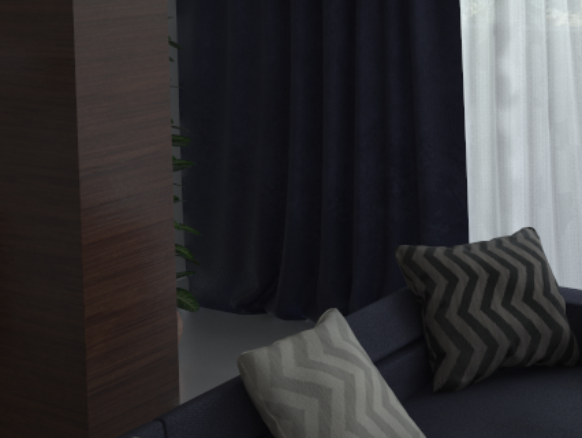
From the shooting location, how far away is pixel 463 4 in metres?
5.08

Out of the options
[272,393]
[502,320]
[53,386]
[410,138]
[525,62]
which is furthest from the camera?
[410,138]

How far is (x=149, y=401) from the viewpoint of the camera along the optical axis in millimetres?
4616

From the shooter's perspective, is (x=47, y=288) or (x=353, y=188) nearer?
(x=47, y=288)

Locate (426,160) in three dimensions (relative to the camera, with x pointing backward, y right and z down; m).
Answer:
(-5.23, 0.59, -0.25)

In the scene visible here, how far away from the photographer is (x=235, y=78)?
577 centimetres

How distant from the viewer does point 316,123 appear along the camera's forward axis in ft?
18.4

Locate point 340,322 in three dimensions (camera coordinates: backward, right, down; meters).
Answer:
(-3.70, 0.15, 0.30)

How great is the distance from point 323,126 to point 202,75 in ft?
2.50

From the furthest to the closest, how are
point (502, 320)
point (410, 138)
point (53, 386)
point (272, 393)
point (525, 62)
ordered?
point (410, 138)
point (525, 62)
point (53, 386)
point (502, 320)
point (272, 393)

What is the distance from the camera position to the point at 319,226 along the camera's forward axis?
575 centimetres

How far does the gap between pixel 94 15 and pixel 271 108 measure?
168 centimetres

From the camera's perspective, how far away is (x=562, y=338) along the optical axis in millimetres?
4197

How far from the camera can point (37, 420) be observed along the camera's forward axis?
455 centimetres

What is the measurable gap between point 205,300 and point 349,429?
2.87 meters

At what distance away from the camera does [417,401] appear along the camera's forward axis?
13.3ft

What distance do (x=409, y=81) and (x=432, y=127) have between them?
0.81ft

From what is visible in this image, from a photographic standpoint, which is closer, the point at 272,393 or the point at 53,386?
the point at 272,393

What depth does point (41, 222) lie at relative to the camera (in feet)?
14.2

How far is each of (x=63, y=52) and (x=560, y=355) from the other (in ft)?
6.50

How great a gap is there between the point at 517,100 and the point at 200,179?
5.80ft

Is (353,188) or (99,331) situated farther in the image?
(353,188)

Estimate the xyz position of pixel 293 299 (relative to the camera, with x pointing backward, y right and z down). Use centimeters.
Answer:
(-586, 1, 37)
